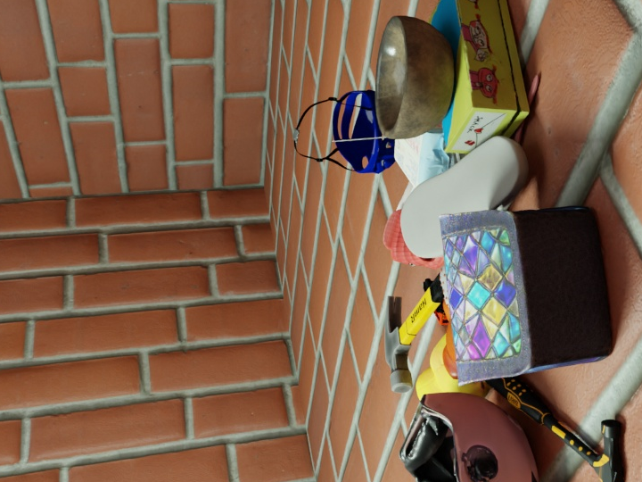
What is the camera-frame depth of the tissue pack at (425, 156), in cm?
128.4
